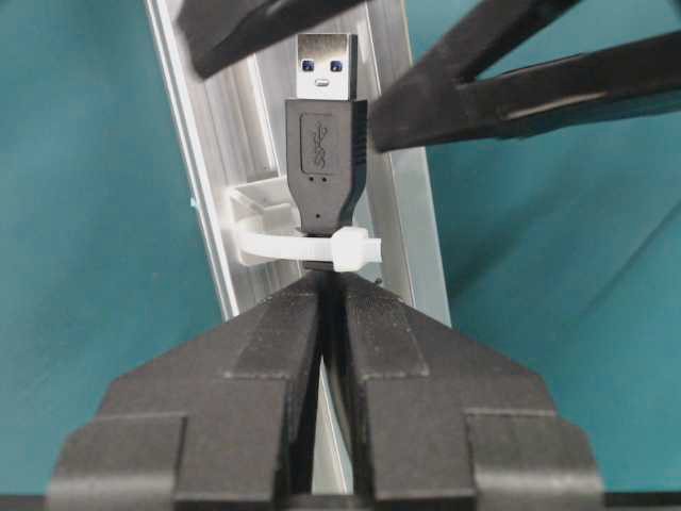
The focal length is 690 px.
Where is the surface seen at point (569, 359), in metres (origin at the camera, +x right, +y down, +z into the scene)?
(0.086, 0.033, 0.257)

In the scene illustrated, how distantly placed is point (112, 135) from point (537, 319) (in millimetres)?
155

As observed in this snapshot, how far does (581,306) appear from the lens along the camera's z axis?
0.830 ft

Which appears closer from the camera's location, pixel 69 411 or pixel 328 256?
pixel 328 256

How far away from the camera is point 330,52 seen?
5.80 inches

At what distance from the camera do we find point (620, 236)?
0.252 metres

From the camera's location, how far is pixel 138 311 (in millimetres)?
200

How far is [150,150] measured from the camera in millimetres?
192

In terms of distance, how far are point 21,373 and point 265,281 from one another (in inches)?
2.88

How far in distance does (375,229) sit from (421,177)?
0.064 ft

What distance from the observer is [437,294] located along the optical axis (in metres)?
0.201

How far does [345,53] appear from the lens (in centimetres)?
14.6

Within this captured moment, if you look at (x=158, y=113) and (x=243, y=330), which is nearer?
(x=243, y=330)

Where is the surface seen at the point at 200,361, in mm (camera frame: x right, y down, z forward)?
(-18, 12, 93)

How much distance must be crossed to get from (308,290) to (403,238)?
0.060 meters

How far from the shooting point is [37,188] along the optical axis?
183 millimetres

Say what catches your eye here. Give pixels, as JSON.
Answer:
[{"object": "translucent-white plastic ring", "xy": [302, 248]}, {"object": "USB cable", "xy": [325, 161]}]

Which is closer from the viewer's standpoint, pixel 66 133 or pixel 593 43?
pixel 66 133
